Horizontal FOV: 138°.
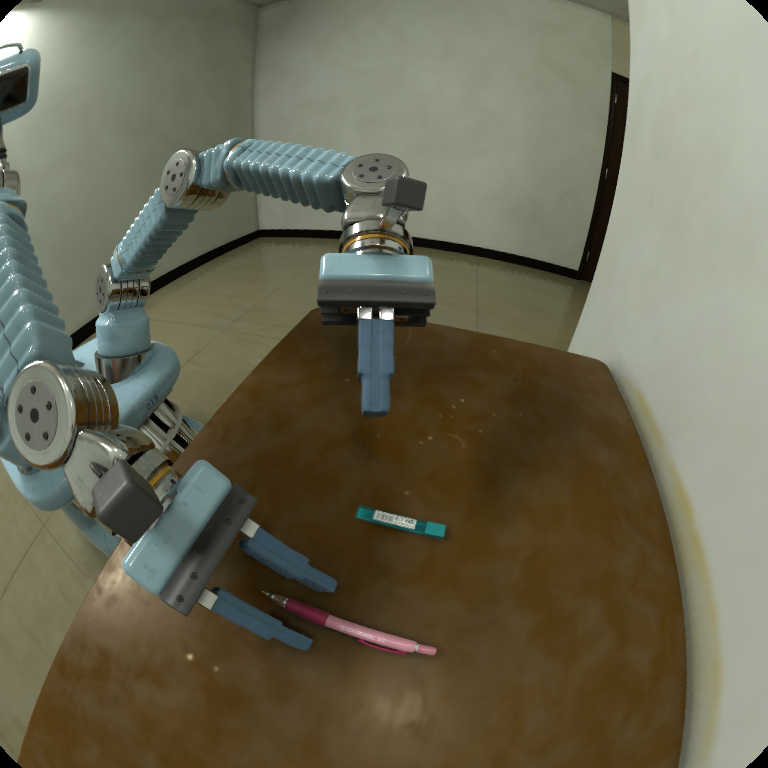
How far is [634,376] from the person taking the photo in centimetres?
42.5

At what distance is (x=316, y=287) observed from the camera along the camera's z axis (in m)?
1.850

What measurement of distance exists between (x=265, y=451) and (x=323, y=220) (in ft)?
9.770

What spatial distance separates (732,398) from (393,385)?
0.438m

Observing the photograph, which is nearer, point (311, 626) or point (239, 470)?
point (311, 626)

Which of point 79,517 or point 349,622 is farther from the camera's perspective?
point 79,517

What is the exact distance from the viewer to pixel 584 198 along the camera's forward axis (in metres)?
2.005

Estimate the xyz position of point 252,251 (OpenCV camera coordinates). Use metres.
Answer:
(-1.195, -1.204, 2.552)

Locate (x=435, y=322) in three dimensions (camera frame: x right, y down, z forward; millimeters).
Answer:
(256, -306, 1549)

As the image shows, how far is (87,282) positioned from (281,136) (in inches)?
85.46

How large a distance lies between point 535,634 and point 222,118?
11.066 ft

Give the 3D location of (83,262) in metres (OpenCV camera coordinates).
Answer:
(-1.825, -0.738, 1.213)

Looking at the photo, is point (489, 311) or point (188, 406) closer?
point (188, 406)

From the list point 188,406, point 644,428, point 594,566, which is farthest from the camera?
point 188,406

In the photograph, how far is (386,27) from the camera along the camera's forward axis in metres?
1.444

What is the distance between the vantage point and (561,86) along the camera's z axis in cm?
145.4

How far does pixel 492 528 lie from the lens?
10.70 inches

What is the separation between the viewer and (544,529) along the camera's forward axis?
0.267 meters

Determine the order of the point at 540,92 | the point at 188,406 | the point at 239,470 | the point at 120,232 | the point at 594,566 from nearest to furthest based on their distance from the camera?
the point at 594,566 < the point at 239,470 < the point at 188,406 < the point at 120,232 < the point at 540,92

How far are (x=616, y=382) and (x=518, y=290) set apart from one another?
68.61 inches

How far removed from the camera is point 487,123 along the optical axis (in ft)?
6.140

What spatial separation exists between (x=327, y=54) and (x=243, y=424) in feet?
10.665

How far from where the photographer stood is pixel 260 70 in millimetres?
1823
